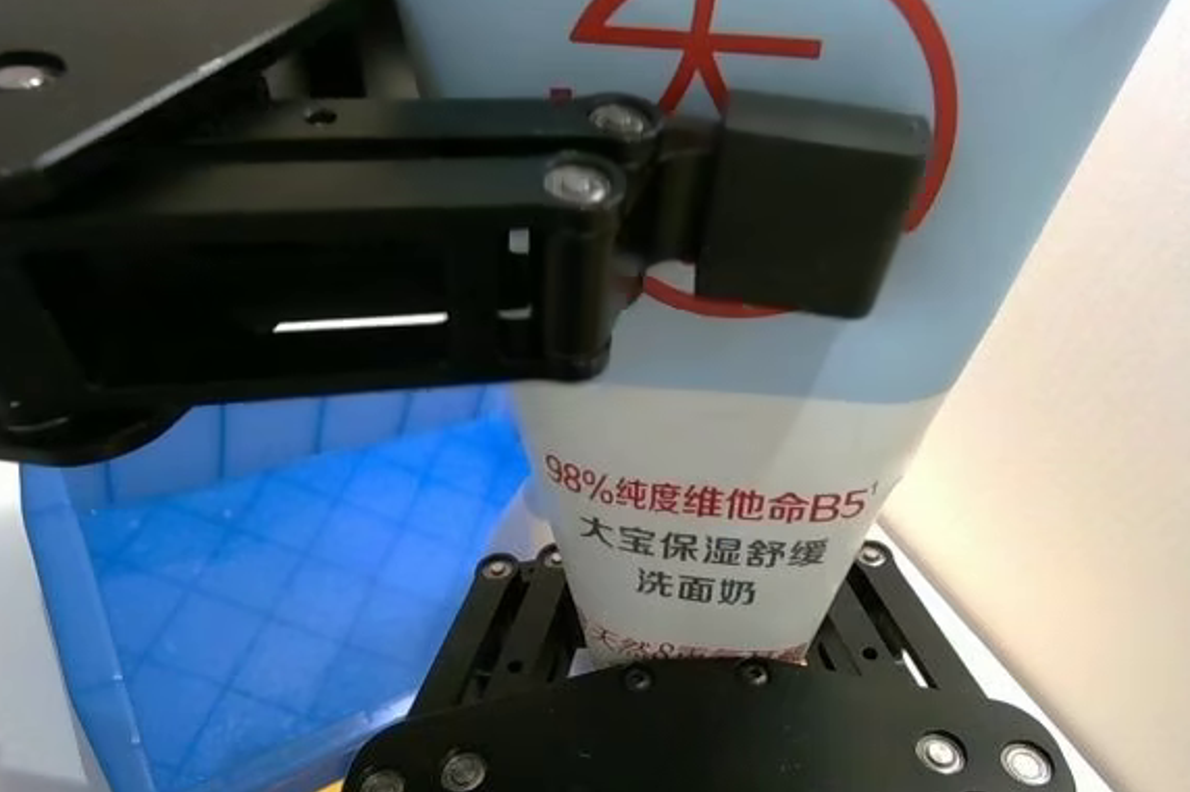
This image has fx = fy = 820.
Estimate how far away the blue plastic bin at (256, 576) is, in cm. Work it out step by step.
Real size ≈ 19.6 cm
Opposite edges: (65, 673), (492, 527)
Size in pixels = √((492 - 65)² + (673 - 527)²) = 451 px
Depth = focal length × real size / size in pixels = 820 × 19.6 / 451 = 35.6 cm
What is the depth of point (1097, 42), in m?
0.073
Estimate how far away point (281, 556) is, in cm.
38.1
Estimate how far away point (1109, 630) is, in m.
0.467
